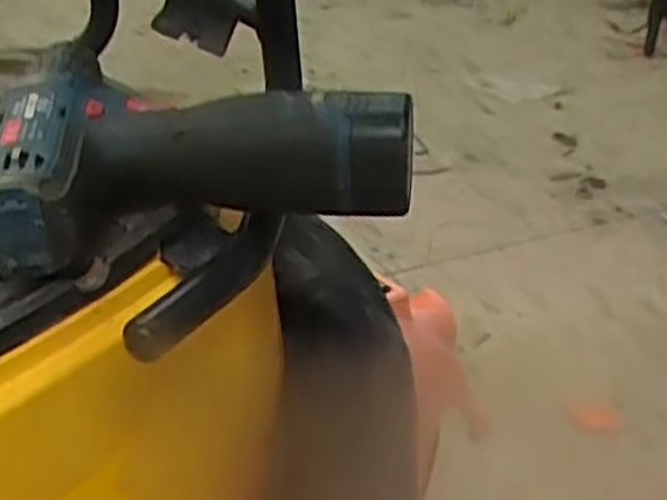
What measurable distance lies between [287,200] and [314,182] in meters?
0.02

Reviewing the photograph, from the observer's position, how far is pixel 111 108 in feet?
1.34

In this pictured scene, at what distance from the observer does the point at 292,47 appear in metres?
0.43

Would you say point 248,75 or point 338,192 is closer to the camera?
point 338,192

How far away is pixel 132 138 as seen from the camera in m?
0.38

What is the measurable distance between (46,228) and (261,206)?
0.318 feet

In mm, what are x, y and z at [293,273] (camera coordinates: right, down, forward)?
(-23, 14, 531)

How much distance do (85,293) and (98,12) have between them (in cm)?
25.7

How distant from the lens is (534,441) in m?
1.43

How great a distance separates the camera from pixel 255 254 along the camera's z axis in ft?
1.28

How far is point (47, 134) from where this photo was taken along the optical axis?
14.46 inches

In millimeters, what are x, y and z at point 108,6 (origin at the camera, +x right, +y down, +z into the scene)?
(-139, -150, 552)

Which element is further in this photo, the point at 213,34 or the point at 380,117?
the point at 213,34

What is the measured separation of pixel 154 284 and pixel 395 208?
0.362 feet

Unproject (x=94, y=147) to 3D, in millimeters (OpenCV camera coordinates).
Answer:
(-100, -43, 375)

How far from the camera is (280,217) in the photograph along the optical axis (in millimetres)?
401

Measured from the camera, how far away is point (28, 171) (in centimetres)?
34.6

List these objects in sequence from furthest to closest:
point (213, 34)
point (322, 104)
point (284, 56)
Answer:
point (213, 34) → point (284, 56) → point (322, 104)

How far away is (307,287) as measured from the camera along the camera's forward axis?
1.751 feet

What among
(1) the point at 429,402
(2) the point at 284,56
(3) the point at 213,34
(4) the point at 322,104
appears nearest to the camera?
(4) the point at 322,104

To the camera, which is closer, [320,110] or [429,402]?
[320,110]

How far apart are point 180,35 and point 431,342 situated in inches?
15.95

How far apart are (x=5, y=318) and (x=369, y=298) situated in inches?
10.61
